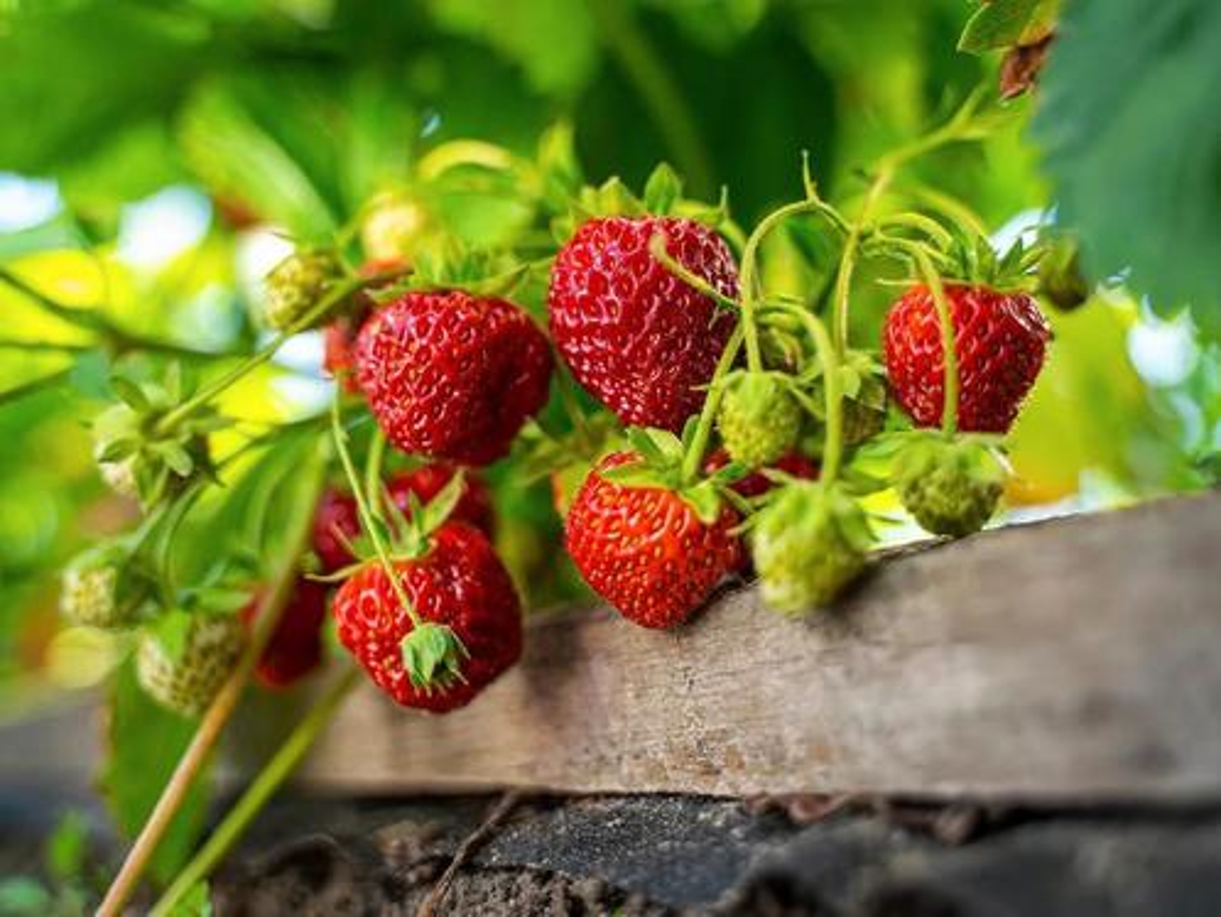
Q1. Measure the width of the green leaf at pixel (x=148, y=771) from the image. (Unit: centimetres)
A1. 2.2 centimetres

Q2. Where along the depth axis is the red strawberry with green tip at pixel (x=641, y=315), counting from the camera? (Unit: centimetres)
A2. 36.0 centimetres

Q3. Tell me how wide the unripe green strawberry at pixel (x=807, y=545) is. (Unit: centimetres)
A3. 1.9 centimetres

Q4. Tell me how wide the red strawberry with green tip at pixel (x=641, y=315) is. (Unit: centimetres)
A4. 3.0 centimetres

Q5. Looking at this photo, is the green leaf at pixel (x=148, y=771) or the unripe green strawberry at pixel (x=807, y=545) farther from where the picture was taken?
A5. the green leaf

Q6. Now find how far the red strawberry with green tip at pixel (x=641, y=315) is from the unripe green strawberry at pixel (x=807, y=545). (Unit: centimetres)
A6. 6.1 centimetres

